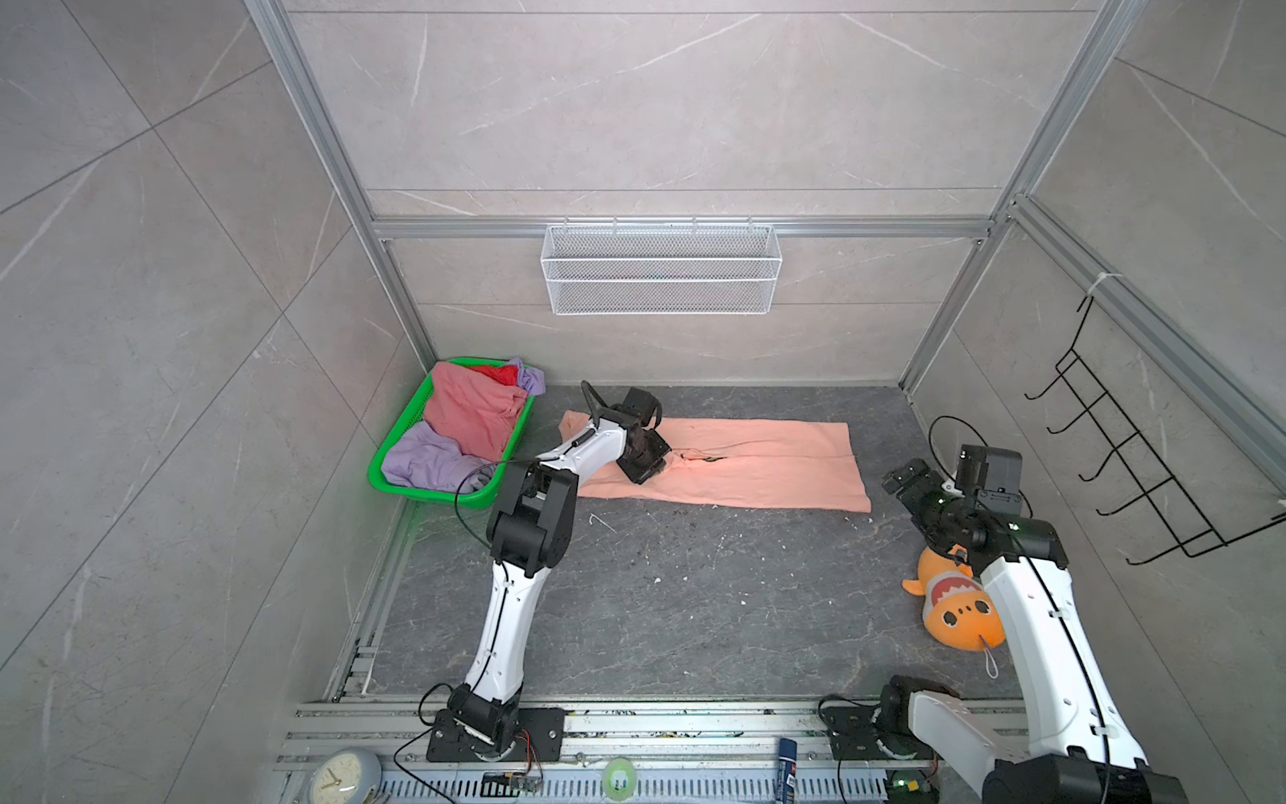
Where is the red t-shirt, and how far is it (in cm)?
(505, 374), 108.2 cm
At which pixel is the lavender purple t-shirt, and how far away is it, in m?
(426, 458), 1.003 m
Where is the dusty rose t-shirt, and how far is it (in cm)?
(481, 410), 106.0 cm
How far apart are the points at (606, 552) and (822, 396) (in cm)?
65.8
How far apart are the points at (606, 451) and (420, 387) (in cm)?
58.8
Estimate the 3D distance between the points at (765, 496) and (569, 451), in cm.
51.4
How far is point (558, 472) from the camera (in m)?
0.626
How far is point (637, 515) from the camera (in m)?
0.997
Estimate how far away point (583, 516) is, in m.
0.997
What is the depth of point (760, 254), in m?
0.938
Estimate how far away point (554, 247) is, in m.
0.943
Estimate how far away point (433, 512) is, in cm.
100.2
